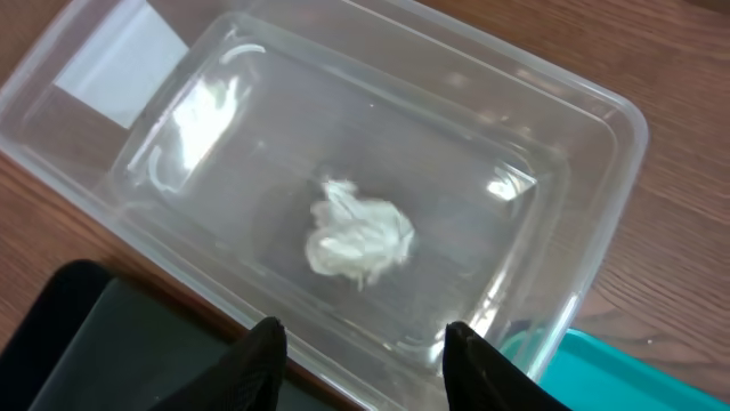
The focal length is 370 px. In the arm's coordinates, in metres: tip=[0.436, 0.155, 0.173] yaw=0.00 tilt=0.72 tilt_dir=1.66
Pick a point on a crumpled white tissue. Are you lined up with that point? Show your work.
Crumpled white tissue: at (356, 242)
Going straight down, the gripper lands at: (383, 317)
Error right in the image ≈ -0.018 m
Error up in the image ≈ 0.049 m
Image right, in the arm's axes = (cos(yaw), sin(yaw)) = (cos(0.00), sin(0.00)) = (1.000, 0.000)
Image up, in the arm's axes = (-sin(yaw), cos(yaw)) = (0.000, 1.000)
Move = error right × image right + error up × image up = -0.018 × (1.000, 0.000) + 0.049 × (0.000, 1.000) = (-0.018, 0.049) m
Goal = tip + move = (0.436, 0.155) + (-0.018, 0.049) = (0.418, 0.204) m
Length of the move = √((-0.018)² + 0.049²) = 0.052 m
Lined up (within 0.02 m)? 0.052 ≥ 0.02, so no
